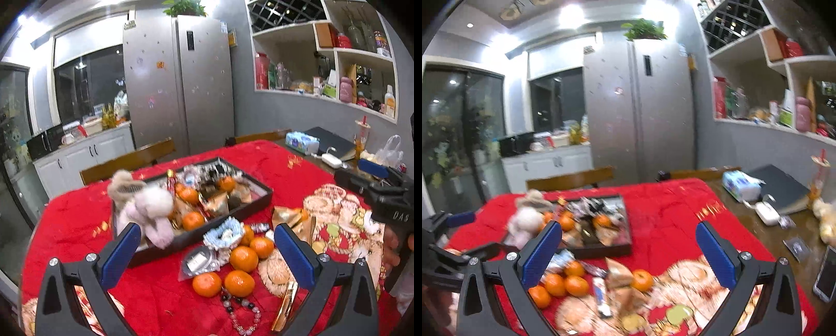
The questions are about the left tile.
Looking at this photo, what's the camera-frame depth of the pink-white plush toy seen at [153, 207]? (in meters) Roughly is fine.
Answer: It's 0.21 m away.
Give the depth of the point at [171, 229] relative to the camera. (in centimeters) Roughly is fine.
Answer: About 21 cm.
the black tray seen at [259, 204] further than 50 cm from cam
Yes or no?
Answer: no
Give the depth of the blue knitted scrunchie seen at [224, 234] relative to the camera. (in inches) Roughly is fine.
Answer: 9 in from the camera.
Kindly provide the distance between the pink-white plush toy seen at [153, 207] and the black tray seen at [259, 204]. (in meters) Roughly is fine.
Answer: The distance is about 0.19 m.
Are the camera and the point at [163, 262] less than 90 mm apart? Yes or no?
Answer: no
